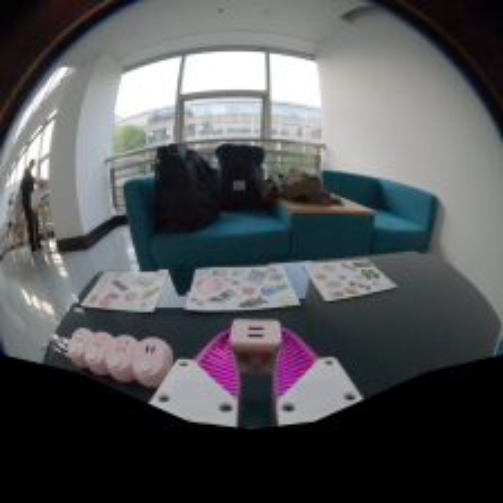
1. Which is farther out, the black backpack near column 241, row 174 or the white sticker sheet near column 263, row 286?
black backpack
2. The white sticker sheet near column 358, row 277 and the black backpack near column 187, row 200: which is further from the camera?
black backpack
